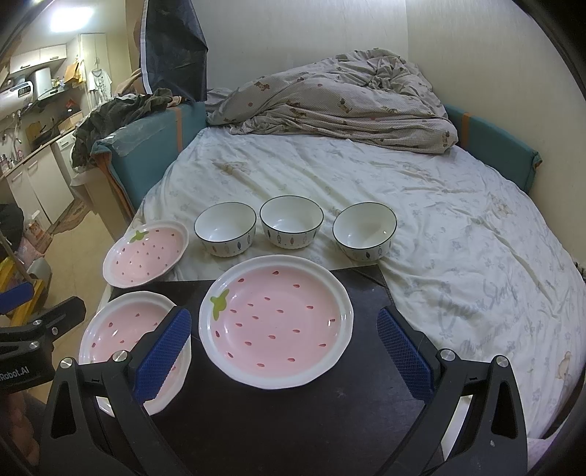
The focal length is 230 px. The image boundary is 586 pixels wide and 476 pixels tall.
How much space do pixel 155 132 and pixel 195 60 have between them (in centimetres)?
55.6

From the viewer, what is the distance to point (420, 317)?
274 millimetres

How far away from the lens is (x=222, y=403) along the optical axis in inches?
8.39

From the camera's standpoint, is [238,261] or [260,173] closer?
[238,261]

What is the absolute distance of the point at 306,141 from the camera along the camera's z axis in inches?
32.98

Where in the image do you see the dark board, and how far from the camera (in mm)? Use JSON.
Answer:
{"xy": [293, 421], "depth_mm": 197}

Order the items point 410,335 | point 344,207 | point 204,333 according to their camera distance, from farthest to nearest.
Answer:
1. point 344,207
2. point 204,333
3. point 410,335

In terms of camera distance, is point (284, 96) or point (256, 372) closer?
point (256, 372)

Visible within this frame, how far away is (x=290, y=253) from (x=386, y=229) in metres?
0.18

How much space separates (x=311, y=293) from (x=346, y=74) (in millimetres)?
1318

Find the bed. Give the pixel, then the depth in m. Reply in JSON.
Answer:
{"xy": [458, 220], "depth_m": 0.423}

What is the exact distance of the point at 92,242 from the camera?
3.879 feet

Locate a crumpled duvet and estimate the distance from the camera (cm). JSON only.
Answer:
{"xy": [330, 103], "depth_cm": 85.6}

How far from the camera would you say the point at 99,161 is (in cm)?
38.5

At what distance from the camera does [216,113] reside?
3.525 feet

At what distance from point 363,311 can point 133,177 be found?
0.60 m

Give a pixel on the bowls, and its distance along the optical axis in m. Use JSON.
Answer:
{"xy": [225, 233], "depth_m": 0.440}

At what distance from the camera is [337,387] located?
0.23m

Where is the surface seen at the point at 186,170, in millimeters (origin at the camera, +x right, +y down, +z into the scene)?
(-313, -234, 649)

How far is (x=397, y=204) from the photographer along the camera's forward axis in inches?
18.58

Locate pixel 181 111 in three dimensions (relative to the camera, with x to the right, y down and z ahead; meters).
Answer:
(-0.425, -0.548, 0.744)
